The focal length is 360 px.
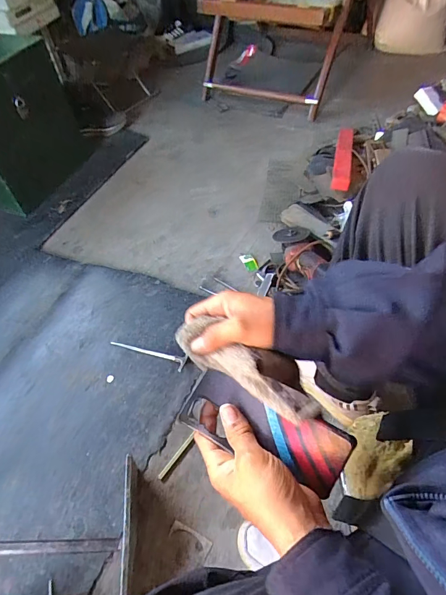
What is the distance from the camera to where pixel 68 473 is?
0.68 m

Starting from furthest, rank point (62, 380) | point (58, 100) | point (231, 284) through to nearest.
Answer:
point (58, 100)
point (231, 284)
point (62, 380)

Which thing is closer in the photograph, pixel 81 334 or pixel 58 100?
pixel 81 334

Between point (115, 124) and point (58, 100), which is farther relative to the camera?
point (115, 124)

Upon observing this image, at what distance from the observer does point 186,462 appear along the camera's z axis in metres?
0.68

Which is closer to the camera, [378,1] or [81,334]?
[81,334]

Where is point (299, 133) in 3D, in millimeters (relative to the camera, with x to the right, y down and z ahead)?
(269, -571, 1250)

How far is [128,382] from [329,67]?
1.10 m

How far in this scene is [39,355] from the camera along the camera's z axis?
33.61 inches

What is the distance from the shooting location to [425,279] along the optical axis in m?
0.32

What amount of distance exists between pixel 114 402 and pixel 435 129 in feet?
3.29

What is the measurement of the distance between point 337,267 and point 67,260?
850 mm

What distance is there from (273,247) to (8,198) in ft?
2.49

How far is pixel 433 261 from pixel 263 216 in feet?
2.63

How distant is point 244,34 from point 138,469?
1.33m

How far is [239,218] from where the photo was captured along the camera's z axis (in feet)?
3.60

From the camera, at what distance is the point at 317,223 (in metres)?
0.98

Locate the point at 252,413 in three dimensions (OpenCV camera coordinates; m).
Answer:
(0.030, 0.117, 0.360)

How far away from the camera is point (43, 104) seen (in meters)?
1.02

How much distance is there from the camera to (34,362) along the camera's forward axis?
2.762ft

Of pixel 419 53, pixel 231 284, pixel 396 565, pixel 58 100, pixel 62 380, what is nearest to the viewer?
pixel 396 565

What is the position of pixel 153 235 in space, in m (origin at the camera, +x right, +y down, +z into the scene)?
(-0.211, -0.187, 1.088)

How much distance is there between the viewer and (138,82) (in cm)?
139.8
